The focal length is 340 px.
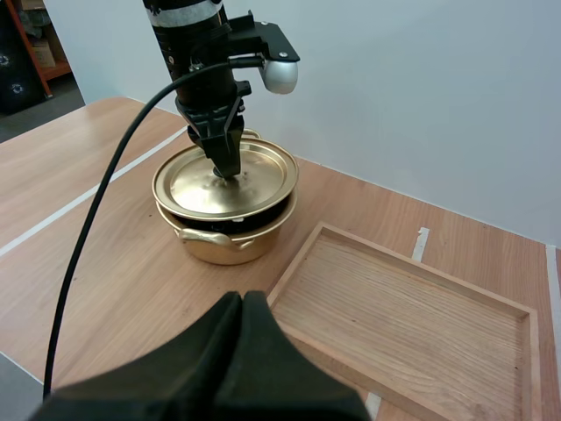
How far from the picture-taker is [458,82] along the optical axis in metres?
0.402

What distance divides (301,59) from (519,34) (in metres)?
0.256

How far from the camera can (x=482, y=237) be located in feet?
1.559

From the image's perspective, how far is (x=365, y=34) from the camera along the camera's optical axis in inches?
16.45

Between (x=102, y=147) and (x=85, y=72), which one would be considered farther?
(x=85, y=72)

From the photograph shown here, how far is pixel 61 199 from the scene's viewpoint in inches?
18.76

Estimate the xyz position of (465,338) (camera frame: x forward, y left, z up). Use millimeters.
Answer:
(353, -192, -130)

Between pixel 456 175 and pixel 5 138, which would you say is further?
pixel 5 138

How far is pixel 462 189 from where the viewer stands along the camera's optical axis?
48.3cm

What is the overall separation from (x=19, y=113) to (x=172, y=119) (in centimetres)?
204.8

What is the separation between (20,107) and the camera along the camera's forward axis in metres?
2.081

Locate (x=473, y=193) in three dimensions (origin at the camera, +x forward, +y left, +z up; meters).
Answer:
(0.479, -0.271, 0.029)

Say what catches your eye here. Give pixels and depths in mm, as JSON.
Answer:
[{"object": "pot", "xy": [230, 241], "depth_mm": 343}, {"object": "lid", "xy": [220, 184], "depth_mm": 389}, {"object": "wooden tray", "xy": [412, 325], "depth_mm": 360}]

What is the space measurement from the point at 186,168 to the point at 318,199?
0.202 meters

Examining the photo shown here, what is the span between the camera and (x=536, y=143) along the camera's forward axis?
402 mm

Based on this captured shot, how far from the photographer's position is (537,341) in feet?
1.112

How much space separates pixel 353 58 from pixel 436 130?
145 mm
